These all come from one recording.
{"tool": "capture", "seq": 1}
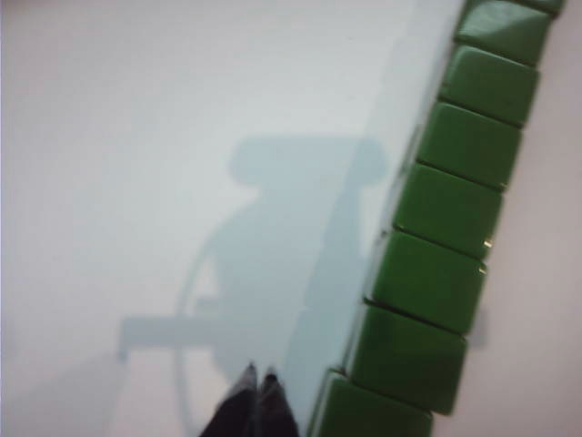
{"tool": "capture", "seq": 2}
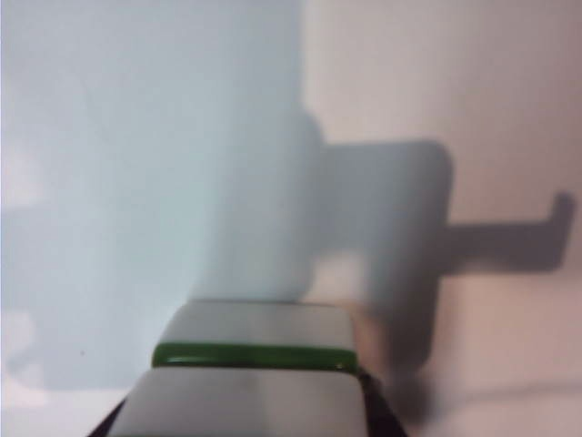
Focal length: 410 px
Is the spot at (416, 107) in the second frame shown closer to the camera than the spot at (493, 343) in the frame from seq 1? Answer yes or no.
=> yes
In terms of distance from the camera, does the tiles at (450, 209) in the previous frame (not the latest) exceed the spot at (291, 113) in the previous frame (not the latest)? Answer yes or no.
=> no
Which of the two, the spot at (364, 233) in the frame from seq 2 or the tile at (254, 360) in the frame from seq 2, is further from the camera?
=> spot at (364, 233) in the frame from seq 2
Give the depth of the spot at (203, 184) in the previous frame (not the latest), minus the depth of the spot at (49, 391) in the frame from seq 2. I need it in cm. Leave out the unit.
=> 12.0
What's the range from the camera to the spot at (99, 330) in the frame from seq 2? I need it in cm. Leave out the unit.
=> 11.0
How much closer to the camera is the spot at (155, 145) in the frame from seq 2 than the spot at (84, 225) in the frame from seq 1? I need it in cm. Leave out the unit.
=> 13.6
